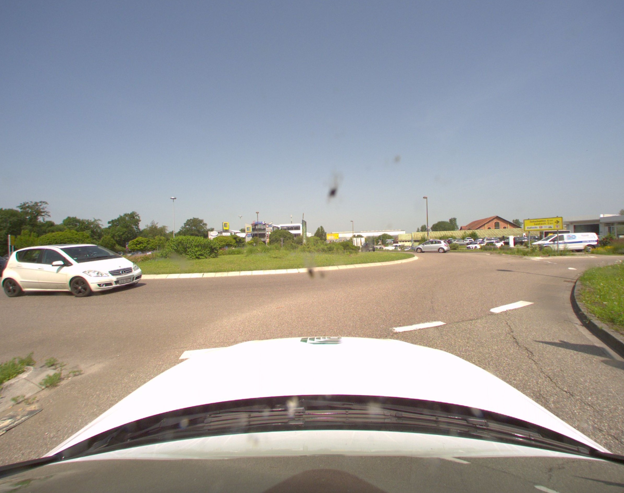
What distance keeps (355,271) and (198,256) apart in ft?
40.5

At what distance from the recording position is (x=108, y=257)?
889cm

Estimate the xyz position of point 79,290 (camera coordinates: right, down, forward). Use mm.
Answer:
(-6902, 1283, 7694)

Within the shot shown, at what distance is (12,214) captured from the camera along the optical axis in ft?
214

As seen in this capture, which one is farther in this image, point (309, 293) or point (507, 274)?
point (507, 274)

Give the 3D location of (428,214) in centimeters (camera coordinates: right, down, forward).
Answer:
(1751, -471, 3746)

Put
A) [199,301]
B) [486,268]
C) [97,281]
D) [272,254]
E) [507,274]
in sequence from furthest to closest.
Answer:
[272,254] → [486,268] → [507,274] → [97,281] → [199,301]

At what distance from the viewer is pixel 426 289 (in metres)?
7.24

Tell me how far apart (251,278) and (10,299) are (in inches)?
276

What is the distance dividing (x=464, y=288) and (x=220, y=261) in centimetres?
1283

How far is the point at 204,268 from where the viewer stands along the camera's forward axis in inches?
483

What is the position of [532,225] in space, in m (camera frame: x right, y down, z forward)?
(18.23, -1.73, 20.41)

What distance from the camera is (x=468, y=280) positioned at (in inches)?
339

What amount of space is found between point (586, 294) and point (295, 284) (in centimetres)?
758

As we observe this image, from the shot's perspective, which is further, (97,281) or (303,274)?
(303,274)

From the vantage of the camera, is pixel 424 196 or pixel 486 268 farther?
pixel 424 196

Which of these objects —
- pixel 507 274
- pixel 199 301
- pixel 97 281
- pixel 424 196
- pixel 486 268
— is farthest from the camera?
pixel 424 196

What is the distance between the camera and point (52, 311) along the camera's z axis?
6227 millimetres

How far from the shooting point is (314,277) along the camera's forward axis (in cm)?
972

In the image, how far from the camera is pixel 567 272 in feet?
34.2

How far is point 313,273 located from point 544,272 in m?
9.78

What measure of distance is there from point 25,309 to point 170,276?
4.57 meters

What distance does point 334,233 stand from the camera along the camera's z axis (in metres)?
48.8
